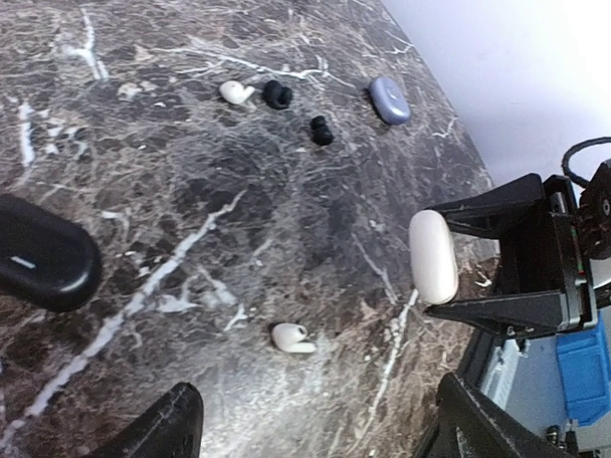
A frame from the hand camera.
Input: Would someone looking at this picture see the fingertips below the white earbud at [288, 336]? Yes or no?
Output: yes
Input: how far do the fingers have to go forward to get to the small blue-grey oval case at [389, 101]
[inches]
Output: 12.8
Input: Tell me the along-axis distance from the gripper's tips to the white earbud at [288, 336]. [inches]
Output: 3.1
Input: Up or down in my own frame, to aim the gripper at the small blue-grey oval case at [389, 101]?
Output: up
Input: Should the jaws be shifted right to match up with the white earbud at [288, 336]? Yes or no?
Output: no
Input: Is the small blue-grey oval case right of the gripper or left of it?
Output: right
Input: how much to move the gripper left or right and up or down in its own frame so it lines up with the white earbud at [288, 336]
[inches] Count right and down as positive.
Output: (-0.6, 1.9)
